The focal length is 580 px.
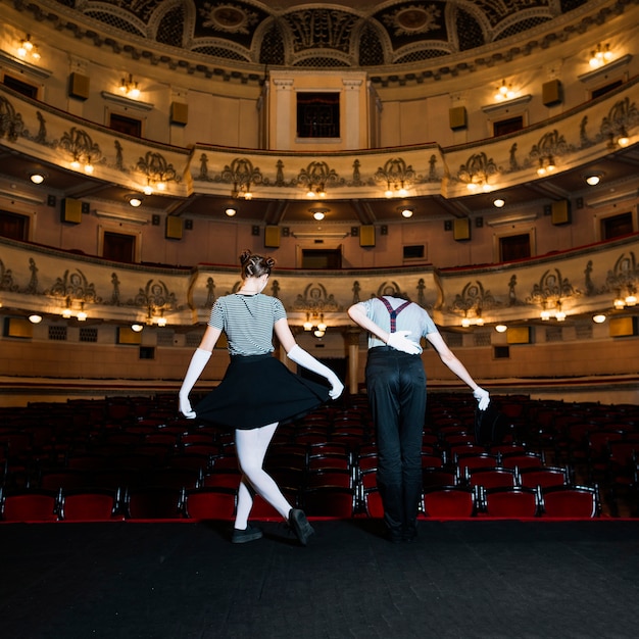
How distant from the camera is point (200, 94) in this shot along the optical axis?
22.9 meters

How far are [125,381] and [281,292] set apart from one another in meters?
6.11

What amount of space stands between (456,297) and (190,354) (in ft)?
31.8

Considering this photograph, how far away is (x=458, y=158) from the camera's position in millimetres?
20562

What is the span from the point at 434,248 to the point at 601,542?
65.9 ft

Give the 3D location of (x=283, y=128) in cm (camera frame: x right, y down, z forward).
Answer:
(-139, -735, 2214)

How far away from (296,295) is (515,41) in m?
12.6

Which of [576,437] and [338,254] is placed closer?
[576,437]

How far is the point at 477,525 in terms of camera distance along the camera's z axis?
138 inches

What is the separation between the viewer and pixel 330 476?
5.70 meters

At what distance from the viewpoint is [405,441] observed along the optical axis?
3.33 metres

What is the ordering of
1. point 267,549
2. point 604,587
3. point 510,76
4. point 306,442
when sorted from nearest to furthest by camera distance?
point 604,587, point 267,549, point 306,442, point 510,76

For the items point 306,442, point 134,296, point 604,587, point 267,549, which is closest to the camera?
point 604,587

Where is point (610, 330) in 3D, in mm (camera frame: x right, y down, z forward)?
(9054, 333, 17922)

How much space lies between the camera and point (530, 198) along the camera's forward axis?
20812mm

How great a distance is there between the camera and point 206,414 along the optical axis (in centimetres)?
315

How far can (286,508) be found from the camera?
317cm

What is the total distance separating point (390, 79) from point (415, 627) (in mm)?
24052

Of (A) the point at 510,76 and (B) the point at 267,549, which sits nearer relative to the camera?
(B) the point at 267,549

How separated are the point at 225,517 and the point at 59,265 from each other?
1434 centimetres

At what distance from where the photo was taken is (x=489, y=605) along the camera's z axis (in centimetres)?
218

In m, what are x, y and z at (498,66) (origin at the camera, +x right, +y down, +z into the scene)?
(6.83, -9.64, 22.00)

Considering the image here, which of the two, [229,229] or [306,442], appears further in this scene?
[229,229]
